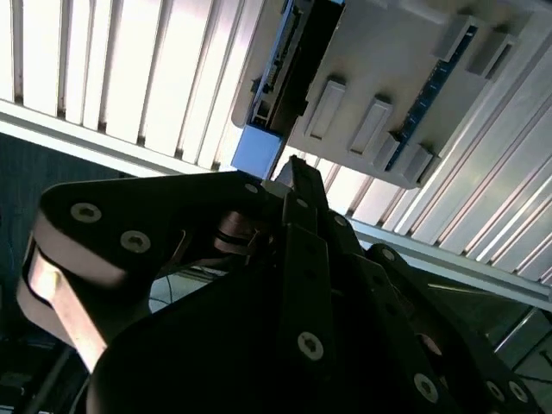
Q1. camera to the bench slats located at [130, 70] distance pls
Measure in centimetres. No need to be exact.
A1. The depth is 31 centimetres.

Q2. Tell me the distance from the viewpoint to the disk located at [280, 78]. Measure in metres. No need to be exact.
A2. Around 0.17 metres.

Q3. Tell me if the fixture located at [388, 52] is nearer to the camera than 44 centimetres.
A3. Yes

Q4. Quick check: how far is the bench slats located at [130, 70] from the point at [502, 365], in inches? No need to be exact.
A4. Roughly 13 inches in a straight line.

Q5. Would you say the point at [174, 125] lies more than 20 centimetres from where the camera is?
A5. Yes

